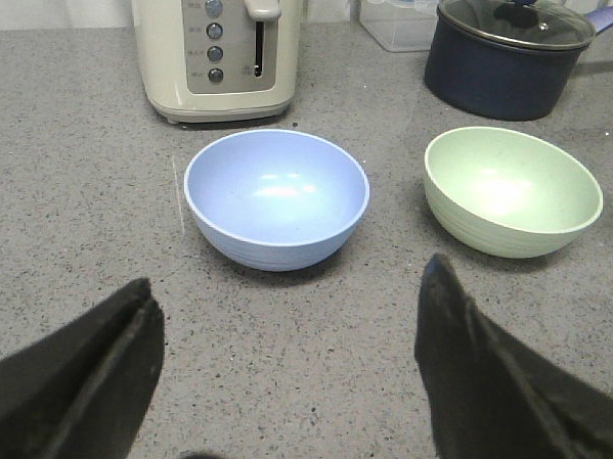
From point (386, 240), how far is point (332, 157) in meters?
0.079

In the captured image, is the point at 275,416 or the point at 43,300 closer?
the point at 275,416

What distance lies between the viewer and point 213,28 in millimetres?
422

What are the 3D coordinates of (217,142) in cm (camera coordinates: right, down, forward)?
(-6.9, -6.7, 38.6)

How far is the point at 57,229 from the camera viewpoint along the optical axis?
15.05 inches

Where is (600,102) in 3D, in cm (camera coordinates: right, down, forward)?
(35.3, -15.3, 61.1)

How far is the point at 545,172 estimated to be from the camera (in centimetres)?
43.1

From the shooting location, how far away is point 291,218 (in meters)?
0.403

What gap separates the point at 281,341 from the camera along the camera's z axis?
329mm

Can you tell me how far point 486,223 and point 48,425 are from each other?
326 millimetres

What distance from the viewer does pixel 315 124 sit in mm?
523

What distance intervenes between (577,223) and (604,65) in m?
0.432

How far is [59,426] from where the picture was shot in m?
0.068

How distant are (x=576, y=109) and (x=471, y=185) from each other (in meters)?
0.248

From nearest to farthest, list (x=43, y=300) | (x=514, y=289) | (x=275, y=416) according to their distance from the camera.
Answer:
(x=275, y=416)
(x=43, y=300)
(x=514, y=289)

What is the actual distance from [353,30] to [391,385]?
1.813ft

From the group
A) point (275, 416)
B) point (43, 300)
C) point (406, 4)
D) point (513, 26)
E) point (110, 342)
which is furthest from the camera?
point (406, 4)

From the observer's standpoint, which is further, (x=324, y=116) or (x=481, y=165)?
(x=324, y=116)

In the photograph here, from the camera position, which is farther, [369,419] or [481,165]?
[481,165]

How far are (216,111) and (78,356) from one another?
0.424 meters

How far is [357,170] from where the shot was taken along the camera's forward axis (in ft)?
1.246

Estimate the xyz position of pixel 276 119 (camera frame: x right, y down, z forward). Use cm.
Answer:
(-3.1, -11.6, 52.4)

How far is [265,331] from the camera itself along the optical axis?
13.12 inches
